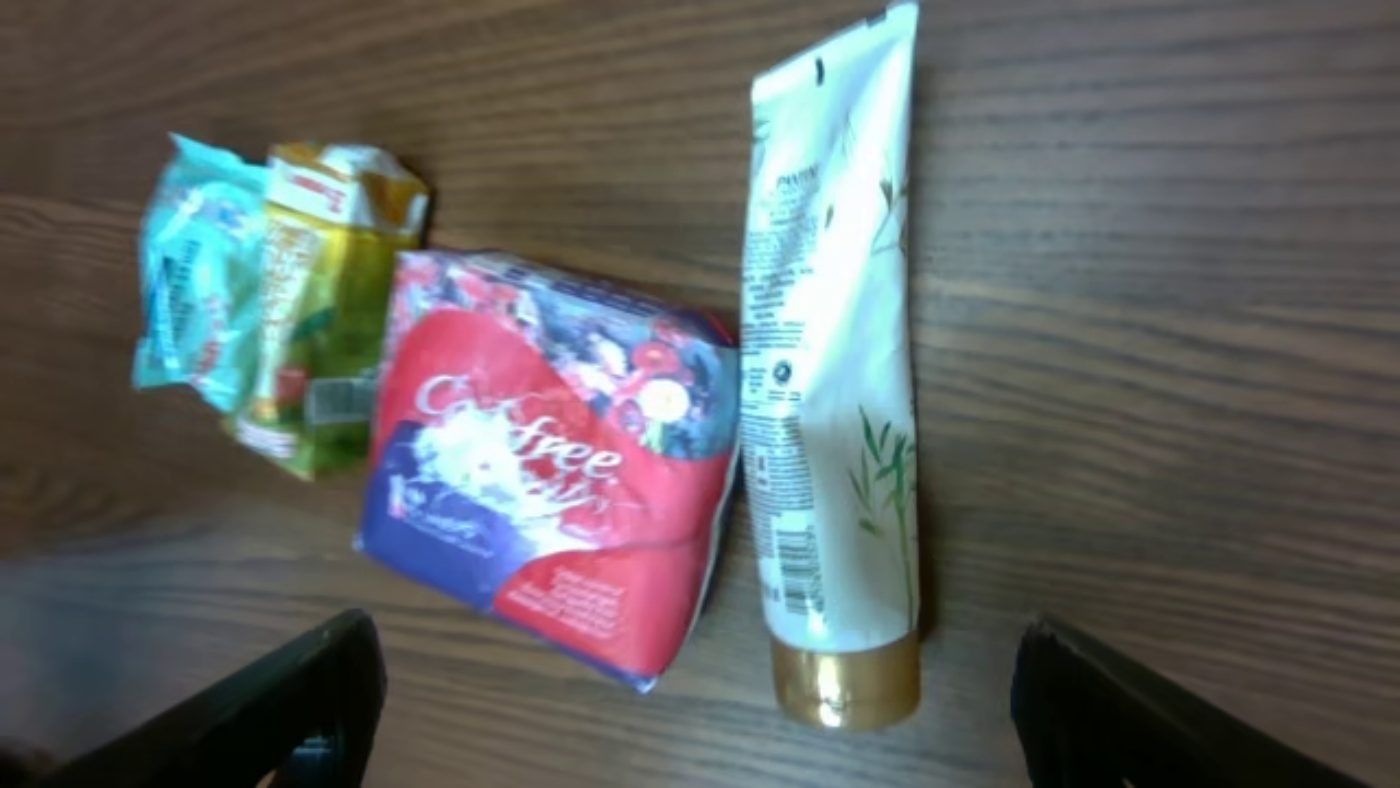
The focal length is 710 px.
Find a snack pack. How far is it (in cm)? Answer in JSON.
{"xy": [552, 478], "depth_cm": 22.2}
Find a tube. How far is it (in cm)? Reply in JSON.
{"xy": [827, 386], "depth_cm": 21.0}
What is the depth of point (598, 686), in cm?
29.8
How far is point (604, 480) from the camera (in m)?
0.220
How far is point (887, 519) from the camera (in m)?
0.221
